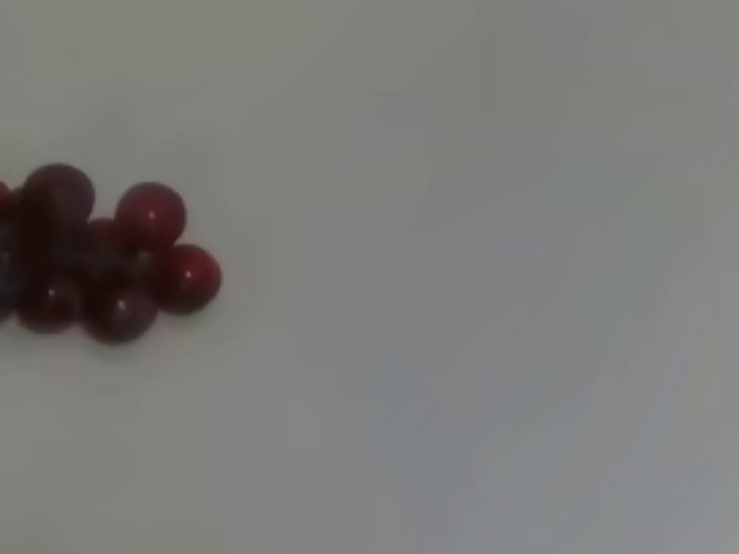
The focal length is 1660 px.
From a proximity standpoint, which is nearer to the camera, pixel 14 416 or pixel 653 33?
pixel 14 416

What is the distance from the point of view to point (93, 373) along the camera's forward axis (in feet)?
1.364

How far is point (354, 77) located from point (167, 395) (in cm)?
11.4

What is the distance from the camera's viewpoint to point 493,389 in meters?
0.413

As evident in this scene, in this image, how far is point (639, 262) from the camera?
43.4 cm

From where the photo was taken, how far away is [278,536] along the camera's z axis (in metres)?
0.390

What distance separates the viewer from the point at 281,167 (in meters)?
0.456

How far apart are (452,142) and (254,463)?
0.366 feet

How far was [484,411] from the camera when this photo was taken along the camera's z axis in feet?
1.342

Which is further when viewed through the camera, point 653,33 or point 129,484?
point 653,33

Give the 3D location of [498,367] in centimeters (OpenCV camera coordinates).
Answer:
(3.2, 2.3, 41.6)

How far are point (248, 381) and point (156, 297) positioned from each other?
0.099 feet

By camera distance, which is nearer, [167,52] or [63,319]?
[63,319]

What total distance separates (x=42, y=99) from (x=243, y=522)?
0.474 feet

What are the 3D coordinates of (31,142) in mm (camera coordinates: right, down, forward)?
(-89, -36, 460)

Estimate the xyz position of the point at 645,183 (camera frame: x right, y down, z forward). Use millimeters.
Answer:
(75, -26, 450)

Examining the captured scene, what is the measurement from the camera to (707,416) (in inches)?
16.03

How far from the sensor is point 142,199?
0.408 metres

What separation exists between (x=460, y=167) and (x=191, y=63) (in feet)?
0.275

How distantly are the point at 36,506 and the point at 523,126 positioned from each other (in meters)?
0.166

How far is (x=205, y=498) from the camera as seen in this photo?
15.61 inches
